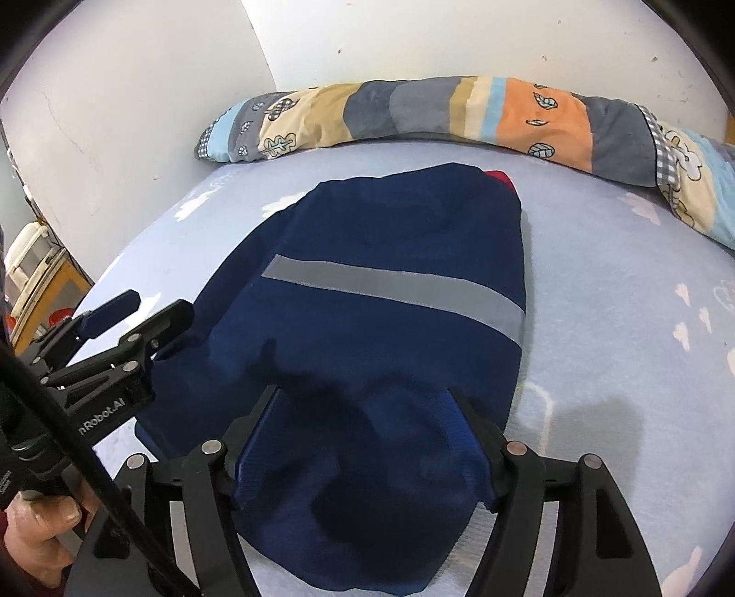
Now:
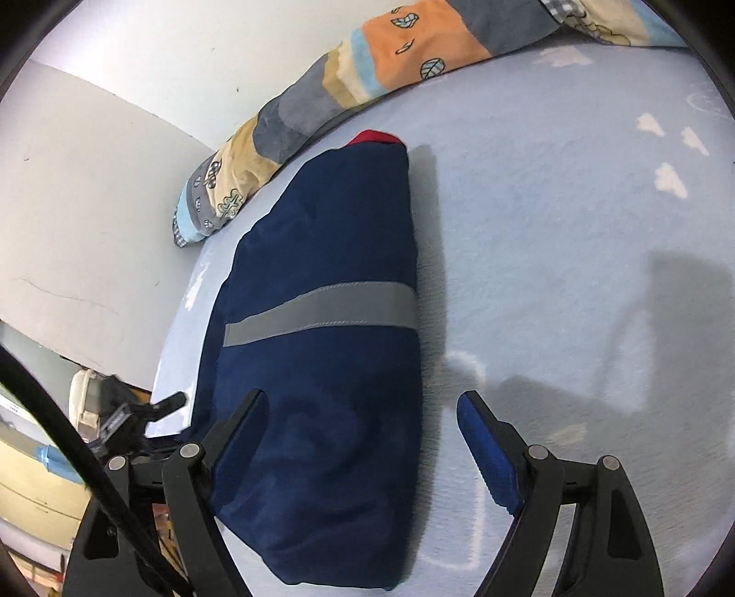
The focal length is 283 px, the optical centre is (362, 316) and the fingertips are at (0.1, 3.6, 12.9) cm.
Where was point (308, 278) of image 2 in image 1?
[429, 260]
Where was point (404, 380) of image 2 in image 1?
[499, 390]
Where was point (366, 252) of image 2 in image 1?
[505, 268]
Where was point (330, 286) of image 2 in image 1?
[454, 278]
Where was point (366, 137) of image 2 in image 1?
[501, 178]
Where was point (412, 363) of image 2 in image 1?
[515, 378]
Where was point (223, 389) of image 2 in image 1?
[249, 323]
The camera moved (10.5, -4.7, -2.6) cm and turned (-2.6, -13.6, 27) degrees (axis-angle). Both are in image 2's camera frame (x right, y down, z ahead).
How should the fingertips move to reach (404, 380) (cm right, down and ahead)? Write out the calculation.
Same point in image 1: (499, 390)
Lens distortion: too large to triangulate
Depth ≈ 14.7 cm
Right of the camera = (x − centre x) × depth ÷ focal length = (404 − 362) × 14.7 ÷ 283 = 2.2 cm
Down from the camera = (y − centre y) × depth ÷ focal length = (380 − 316) × 14.7 ÷ 283 = 3.3 cm
From the fingertips = (right, down, depth) − fingertips = (2.2, 3.3, 14.7) − (0.1, 3.6, 12.9) = (2.1, -0.3, 1.8) cm
Is that point where the fingertips would close? no
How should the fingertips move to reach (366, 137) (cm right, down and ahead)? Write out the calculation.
Same point in image 1: (501, 178)
Lens distortion: too large to triangulate
Depth ≈ 21.7 cm
Right of the camera ≈ 0.4 cm
Down from the camera ≈ -16.1 cm
From the fingertips = (right, down, depth) − fingertips = (0.4, -16.1, 21.7) − (0.1, 3.6, 12.9) = (0.3, -19.7, 8.8) cm
Is that point where the fingertips would close? no
